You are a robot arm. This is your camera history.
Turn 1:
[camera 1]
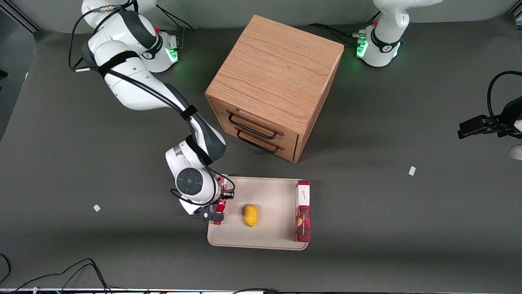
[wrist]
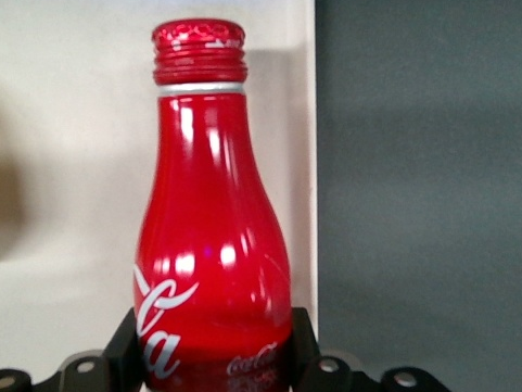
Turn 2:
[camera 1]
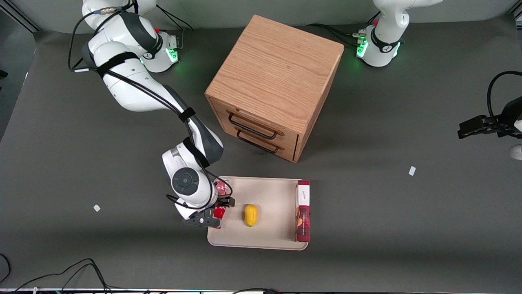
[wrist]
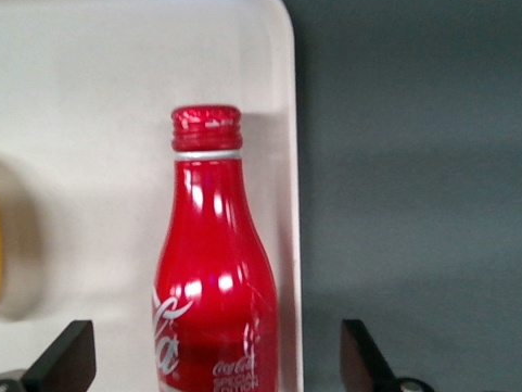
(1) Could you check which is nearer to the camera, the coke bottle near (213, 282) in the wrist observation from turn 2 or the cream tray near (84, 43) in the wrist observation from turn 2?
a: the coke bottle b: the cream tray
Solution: a
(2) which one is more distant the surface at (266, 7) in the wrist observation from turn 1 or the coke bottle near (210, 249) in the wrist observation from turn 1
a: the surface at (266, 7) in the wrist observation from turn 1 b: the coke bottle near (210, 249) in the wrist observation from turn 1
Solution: a
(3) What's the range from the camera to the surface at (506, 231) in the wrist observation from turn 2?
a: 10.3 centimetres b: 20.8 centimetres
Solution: b
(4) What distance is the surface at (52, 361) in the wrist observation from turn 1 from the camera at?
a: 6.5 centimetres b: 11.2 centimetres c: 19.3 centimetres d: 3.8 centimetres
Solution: c
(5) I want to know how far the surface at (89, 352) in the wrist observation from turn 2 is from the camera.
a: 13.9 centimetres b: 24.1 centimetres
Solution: a
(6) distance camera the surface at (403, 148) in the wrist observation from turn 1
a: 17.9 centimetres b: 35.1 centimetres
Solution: a
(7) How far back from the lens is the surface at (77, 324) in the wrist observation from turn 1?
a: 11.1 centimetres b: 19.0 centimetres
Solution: b
